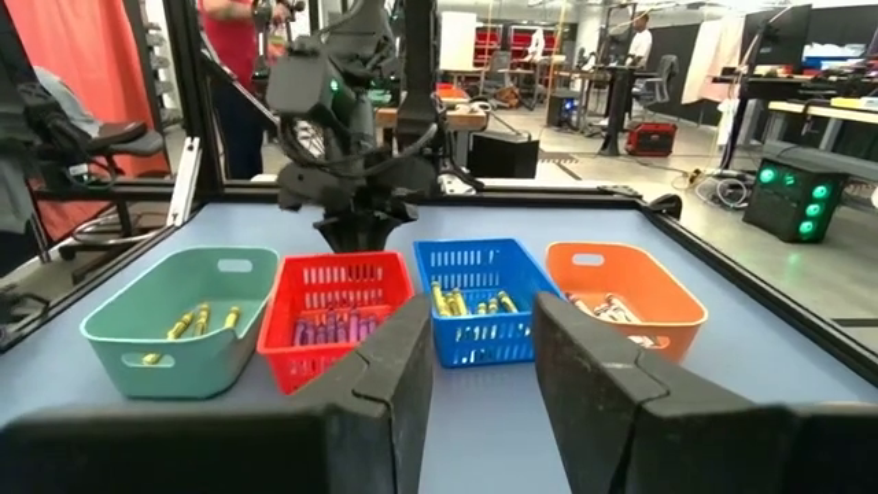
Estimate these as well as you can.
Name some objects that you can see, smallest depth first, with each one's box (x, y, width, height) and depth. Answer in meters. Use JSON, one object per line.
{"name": "teal plastic basket", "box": [81, 247, 197, 152], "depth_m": 0.345}
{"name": "orange plastic basket", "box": [546, 243, 162, 119], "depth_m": 0.391}
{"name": "yellow crayon", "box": [195, 303, 15, 33], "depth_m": 0.399}
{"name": "blue plastic basket", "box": [414, 239, 146, 129], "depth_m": 0.480}
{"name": "red curtain", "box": [5, 0, 164, 240], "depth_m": 2.557}
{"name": "black speaker box", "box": [468, 132, 71, 46], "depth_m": 2.872}
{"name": "black office chair", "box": [632, 55, 47, 56], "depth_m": 4.116}
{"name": "black office chair", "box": [466, 51, 46, 49], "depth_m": 4.168}

